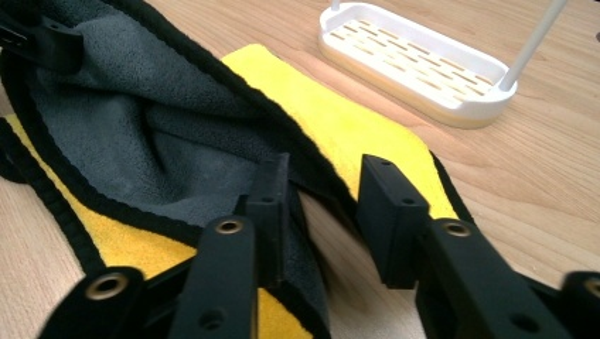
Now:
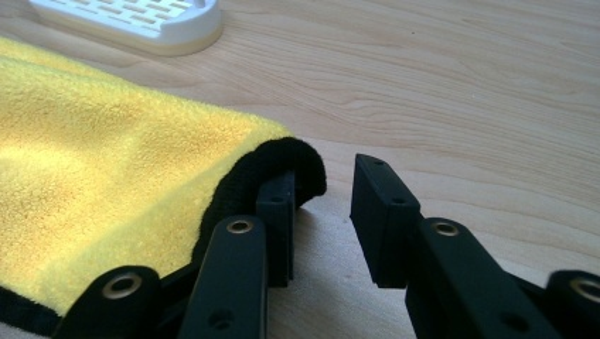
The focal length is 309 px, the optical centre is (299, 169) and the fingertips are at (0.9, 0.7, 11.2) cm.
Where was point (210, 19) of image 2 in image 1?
[506, 102]
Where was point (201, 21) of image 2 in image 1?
[501, 104]
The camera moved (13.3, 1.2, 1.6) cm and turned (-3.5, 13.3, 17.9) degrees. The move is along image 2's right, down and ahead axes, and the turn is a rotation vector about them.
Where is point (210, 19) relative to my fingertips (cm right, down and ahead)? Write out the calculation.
Same point in image 1: (506, 102)
Lens distortion: small
With the camera's turn undone = (506, 102) rotated by (3.5, -13.3, -17.9) degrees = (389, 45)
Disparity in x = 389 - 210 = 179 px
Pixels from centre = 389 - 299 = 90 px
Depth = (focal length * move right - pixels from centre * move ahead) / disparity = (309 * 13.3 - 90 * 1.6) / 179 = (4109.7 - 144) / 179 = 3965.7 / 179 = 22.2 cm
Right of the camera ≈ -6.5 cm
Down from the camera ≈ -10.9 cm
Offset = (right, down, depth) - fingertips = (-6.5, -10.9, 22.2) - (0.9, 0.7, 11.2) = (-7.4, -11.6, 11.0) cm
Between the fingers? no
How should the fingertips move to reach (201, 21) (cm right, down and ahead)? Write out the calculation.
Same point in image 1: (501, 104)
Lens distortion: small
With the camera's turn undone = (501, 104) rotated by (3.5, -13.3, -17.9) degrees = (386, 48)
Disparity in x = 386 - 201 = 185 px
Pixels from centre = 386 - 299 = 87 px
Depth = (focal length * move right - pixels from centre * move ahead) / disparity = (309 * 13.3 - 87 * 1.6) / 185 = (4109.7 - 139.2) / 185 = 3970.5 / 185 = 21.5 cm
Right of the camera = (x - centre x) * depth / focal length = (201 - 299) * 21.5 / 309 = -6.8 cm
Down from the camera = (y - centre y) * depth / focal length = (21 - 169) * 21.5 / 309 = -10.3 cm
Offset = (right, down, depth) - fingertips = (-6.8, -10.3, 21.5) - (0.9, 0.7, 11.2) = (-7.7, -11.0, 10.3) cm
Between the fingers? no
